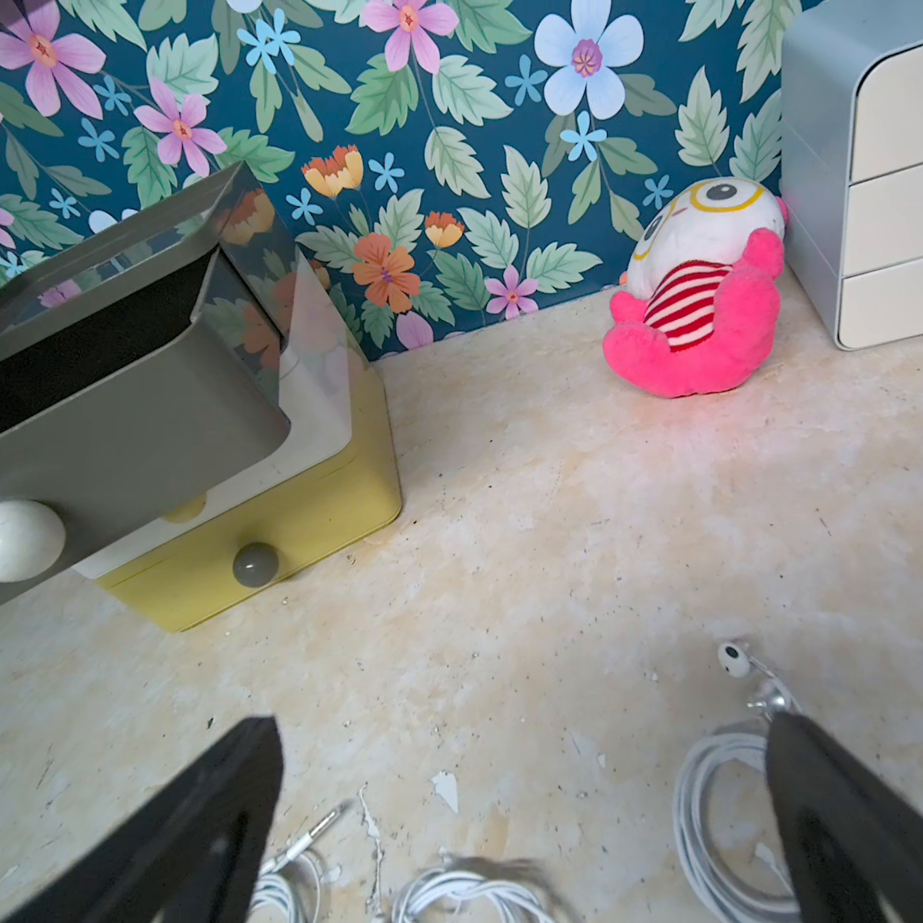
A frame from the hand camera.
[request] what's the x/y/z offset of the knob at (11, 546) from the fingertips in centimetres? camera axes: x right, y down, z forward
[reply] (-18.5, -1.7, 9.6)
